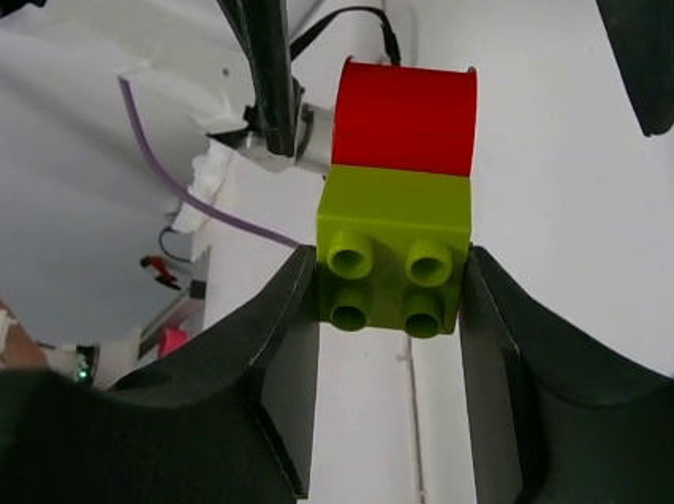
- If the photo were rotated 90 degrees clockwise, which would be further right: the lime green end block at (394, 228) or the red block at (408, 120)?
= the red block
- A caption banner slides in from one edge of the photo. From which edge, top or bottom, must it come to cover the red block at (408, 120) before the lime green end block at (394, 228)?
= top
